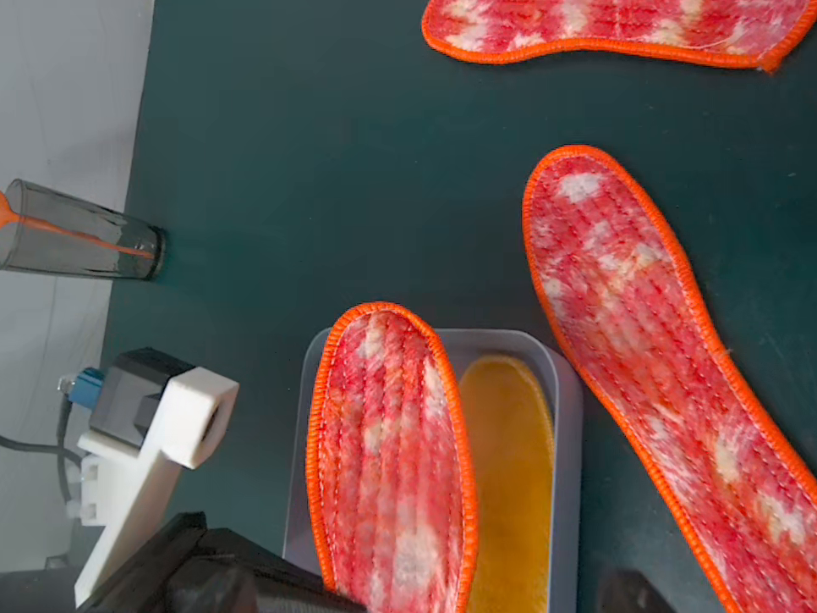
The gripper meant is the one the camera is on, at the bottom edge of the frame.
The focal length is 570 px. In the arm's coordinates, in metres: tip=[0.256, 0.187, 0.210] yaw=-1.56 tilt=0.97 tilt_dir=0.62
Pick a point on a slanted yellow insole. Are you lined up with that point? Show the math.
Slanted yellow insole: pixel (505, 407)
Spot straight below the gripper: (718, 525)
Gap right in the picture ≈ -0.088 m
Gap up in the picture ≈ 0.048 m
Picture right, in the arm's axes = (cos(yaw), sin(yaw)) = (cos(-1.56), sin(-1.56)) = (0.011, -1.000)
Picture up, in the arm's axes = (-sin(yaw), cos(yaw)) = (1.000, 0.011)
Move = gap right × picture right + gap up × picture up = -0.088 × (0.011, -1.000) + 0.048 × (1.000, 0.011) = (0.047, 0.089) m
New position = tip + move = (0.256, 0.187) + (0.047, 0.089) = (0.303, 0.276) m
Length of the move = √(0.047² + 0.089²) = 0.101 m
Lined up (within 0.02 m)? 0.101 ≥ 0.02, so no
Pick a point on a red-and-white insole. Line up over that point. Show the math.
Red-and-white insole: pixel (386, 445)
Spot straight below the gripper: (718, 525)
Gap right in the picture ≈ -0.102 m
Gap up in the picture ≈ 0.028 m
Picture right, in the arm's axes = (cos(yaw), sin(yaw)) = (cos(-1.56), sin(-1.56)) = (0.011, -1.000)
Picture up, in the arm's axes = (-sin(yaw), cos(yaw)) = (1.000, 0.011)
Move = gap right × picture right + gap up × picture up = -0.102 × (0.011, -1.000) + 0.028 × (1.000, 0.011) = (0.027, 0.102) m
New position = tip + move = (0.256, 0.187) + (0.027, 0.102) = (0.283, 0.289) m
Length of the move = √(0.027² + 0.102²) = 0.106 m
Lined up already (within 0.02 m)? 0.106 ≥ 0.02, so no
